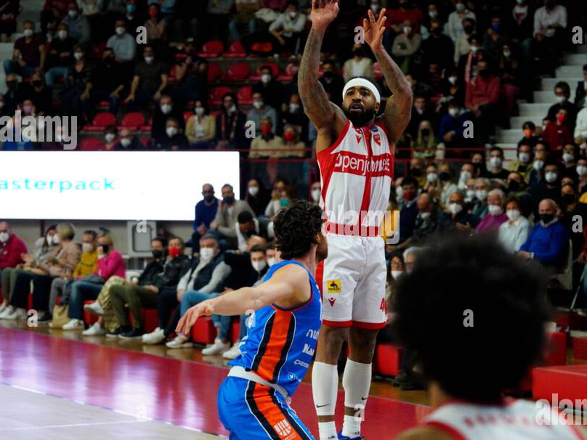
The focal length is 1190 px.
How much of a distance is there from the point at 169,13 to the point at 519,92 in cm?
692

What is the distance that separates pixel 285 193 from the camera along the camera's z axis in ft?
51.8

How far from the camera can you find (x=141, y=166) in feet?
61.2

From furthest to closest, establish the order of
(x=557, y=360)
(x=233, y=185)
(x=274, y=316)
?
1. (x=233, y=185)
2. (x=557, y=360)
3. (x=274, y=316)

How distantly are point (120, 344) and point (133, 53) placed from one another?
8.20m

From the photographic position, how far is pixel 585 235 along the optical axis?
1302 centimetres

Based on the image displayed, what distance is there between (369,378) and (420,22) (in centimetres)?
1293

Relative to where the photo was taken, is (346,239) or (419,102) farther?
(419,102)

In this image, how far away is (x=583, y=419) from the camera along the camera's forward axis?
9370mm

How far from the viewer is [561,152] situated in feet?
50.2

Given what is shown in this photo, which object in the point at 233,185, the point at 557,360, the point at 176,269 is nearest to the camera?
the point at 557,360

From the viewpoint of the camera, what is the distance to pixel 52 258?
16.9 m

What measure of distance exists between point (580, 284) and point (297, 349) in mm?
8397

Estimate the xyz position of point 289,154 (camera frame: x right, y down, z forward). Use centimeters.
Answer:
(-6, -96, 1757)

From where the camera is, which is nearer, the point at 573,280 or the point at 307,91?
the point at 307,91

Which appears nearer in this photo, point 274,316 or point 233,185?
point 274,316

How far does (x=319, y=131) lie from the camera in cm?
698

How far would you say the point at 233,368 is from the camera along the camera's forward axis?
502 centimetres

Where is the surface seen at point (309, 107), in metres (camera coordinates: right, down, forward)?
(0.09, -0.63, 6.68)

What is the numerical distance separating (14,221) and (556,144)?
370 inches

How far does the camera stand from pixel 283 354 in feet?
16.4

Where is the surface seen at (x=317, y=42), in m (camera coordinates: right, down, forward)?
(0.13, -0.95, 6.44)

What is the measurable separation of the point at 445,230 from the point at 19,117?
18.3 meters
